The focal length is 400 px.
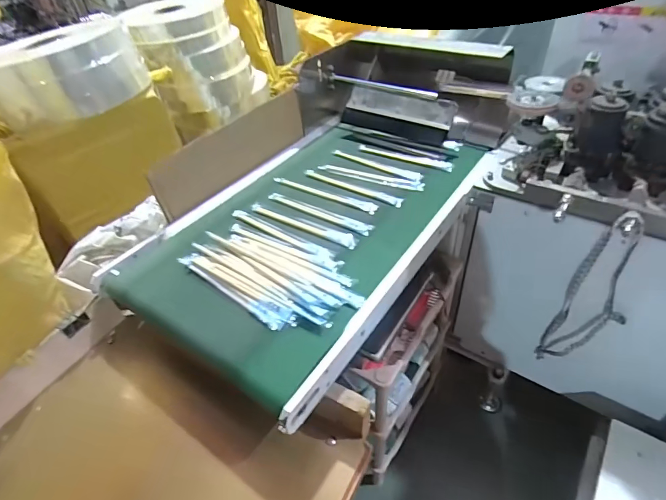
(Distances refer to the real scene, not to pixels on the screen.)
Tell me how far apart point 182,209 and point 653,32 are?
97.8cm

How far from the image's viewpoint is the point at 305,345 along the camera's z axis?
1.705 ft

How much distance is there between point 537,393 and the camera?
1091 mm

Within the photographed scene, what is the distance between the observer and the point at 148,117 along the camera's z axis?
3.710ft

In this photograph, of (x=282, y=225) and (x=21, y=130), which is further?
(x=21, y=130)

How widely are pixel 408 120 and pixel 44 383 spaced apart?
0.829m

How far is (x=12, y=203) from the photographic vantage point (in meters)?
0.539

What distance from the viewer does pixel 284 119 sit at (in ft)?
2.924

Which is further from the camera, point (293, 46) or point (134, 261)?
point (293, 46)

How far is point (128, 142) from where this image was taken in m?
1.126

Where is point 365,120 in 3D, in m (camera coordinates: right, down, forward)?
(0.076, -0.297, 0.912)

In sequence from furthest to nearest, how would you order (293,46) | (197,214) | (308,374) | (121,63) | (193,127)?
(293,46)
(193,127)
(121,63)
(197,214)
(308,374)

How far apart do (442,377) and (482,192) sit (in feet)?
1.928

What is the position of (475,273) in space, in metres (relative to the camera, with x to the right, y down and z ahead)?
(0.320, 0.052, 0.891)

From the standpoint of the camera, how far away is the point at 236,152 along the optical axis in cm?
83.8

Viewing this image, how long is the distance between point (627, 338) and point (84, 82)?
1.411 m

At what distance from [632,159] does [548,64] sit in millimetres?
347

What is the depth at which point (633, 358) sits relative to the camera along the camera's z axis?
0.841 m

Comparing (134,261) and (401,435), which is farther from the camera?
(401,435)

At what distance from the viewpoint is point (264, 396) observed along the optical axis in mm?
482

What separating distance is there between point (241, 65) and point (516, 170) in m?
1.149

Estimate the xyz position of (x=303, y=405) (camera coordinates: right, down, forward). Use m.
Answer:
(-0.036, 0.188, 0.480)

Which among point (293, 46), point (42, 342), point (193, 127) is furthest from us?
point (293, 46)
